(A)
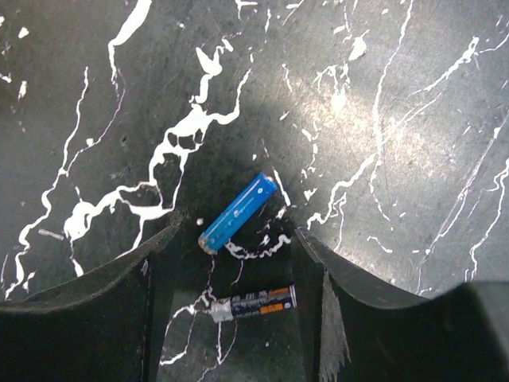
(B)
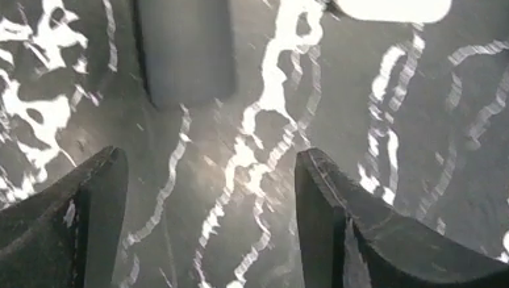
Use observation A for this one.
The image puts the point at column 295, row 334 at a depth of 16.9 cm.
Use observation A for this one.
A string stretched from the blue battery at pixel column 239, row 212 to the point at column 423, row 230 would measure 8.4 cm.
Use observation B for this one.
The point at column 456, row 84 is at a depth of 27.8 cm.
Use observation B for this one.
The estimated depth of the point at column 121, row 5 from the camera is 23.4 cm.
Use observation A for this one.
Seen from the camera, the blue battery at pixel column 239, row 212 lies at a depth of 14.9 cm.
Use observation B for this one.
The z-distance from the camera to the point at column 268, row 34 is 25.1 cm.
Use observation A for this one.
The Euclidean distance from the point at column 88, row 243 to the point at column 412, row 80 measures 16.4 cm.
